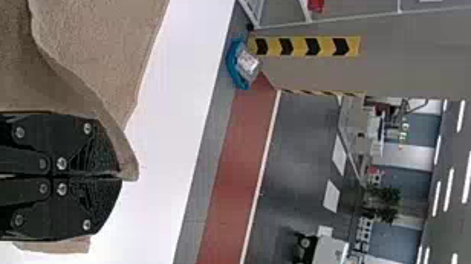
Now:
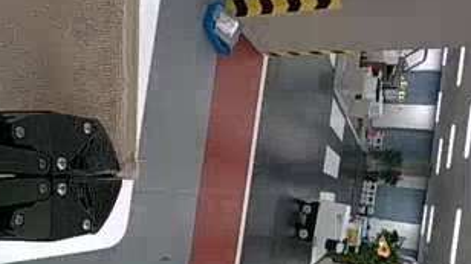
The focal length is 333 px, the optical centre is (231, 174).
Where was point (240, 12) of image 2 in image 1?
[261, 51]
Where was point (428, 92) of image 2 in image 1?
[428, 134]
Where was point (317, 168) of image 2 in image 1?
[317, 201]
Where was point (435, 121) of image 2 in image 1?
[433, 163]
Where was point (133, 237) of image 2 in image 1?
hidden
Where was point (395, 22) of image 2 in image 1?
[408, 73]
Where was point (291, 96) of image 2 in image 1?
[298, 131]
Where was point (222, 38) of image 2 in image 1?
[242, 75]
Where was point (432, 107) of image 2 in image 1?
[431, 149]
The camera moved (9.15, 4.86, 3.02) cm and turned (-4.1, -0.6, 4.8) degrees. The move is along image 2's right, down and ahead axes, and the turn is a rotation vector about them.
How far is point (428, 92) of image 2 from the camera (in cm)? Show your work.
In image 1: (428, 134)
Lens distortion: small
With the camera's turn undone = (428, 134) rotated by (4.1, 0.6, -4.8) degrees = (430, 92)
Parallax in x = 430 - 428 = 2 px, too small to triangulate
Estimated depth ~ 1311.7 cm
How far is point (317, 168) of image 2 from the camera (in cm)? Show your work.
In image 1: (317, 201)
Lens distortion: small
With the camera's turn undone = (317, 201) rotated by (4.1, 0.6, -4.8) degrees = (321, 170)
Parallax in x = 321 - 317 = 4 px, too small to triangulate
Estimated depth ~ 595.7 cm
